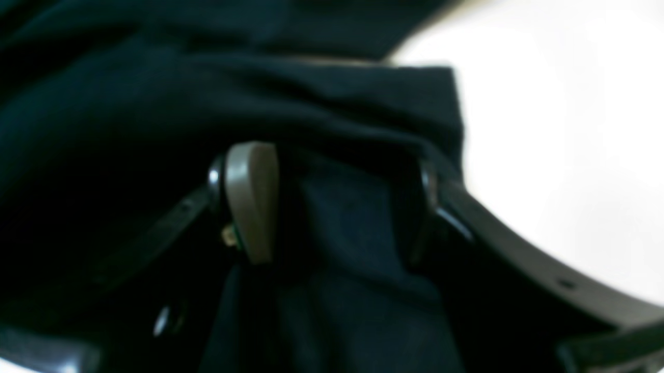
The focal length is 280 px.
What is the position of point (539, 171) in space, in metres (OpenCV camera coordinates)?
(0.100, -0.008, 0.137)

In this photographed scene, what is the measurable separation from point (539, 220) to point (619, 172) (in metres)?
0.048

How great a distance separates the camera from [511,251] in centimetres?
6.1

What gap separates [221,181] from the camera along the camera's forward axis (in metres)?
0.082

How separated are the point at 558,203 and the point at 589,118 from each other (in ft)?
0.154

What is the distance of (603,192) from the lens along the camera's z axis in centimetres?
13.5

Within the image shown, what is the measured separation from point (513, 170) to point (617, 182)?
5.0 cm

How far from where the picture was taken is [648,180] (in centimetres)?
13.3

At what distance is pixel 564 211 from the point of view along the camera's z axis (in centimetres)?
13.4

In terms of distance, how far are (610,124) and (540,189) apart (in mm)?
50

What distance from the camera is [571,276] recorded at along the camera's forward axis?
55 millimetres

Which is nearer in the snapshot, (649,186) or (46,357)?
(46,357)

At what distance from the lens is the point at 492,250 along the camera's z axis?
0.063m

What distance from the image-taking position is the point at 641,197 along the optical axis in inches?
5.23

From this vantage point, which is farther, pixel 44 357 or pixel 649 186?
pixel 649 186

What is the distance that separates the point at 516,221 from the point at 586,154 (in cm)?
5.1

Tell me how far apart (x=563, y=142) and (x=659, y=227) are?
2.24 inches

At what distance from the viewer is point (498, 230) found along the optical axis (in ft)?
0.224

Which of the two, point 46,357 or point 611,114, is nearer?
point 46,357

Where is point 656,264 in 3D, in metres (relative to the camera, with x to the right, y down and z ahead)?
(0.147, 0.035, 0.126)

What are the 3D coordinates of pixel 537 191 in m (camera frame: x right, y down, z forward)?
(0.098, 0.002, 0.136)
